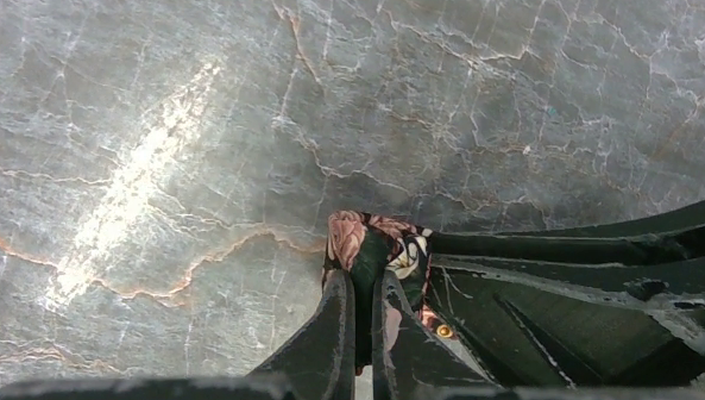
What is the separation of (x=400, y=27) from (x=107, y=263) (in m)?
0.138

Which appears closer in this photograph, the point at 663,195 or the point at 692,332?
the point at 692,332

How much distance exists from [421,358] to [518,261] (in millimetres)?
86

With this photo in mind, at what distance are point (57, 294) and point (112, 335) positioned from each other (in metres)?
0.024

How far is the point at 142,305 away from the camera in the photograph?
194 millimetres

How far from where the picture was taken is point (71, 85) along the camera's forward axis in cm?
17.8

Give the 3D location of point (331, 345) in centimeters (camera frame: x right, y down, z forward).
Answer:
(-0.4, 2.6, 9.0)

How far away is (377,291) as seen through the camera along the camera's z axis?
0.125 meters

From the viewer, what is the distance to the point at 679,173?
223 mm

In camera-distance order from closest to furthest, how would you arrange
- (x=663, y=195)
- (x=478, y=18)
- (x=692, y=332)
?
(x=692, y=332), (x=478, y=18), (x=663, y=195)

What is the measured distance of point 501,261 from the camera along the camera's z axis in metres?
0.160

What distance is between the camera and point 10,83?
175mm

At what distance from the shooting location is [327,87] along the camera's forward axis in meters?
0.192

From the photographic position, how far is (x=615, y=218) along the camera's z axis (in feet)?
0.726

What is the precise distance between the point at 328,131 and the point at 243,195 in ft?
0.131

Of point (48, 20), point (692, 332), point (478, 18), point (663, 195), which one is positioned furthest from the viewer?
point (663, 195)

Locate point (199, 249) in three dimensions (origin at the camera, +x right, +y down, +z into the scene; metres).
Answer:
(-0.057, 0.019, 0.194)

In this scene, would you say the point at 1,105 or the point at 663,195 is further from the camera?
the point at 663,195

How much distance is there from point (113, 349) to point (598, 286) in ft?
0.560

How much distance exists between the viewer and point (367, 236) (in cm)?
14.7

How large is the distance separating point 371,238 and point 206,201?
0.075m

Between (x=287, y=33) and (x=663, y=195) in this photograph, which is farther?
(x=663, y=195)

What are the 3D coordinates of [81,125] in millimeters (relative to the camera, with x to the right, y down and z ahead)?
(-93, -25, 181)
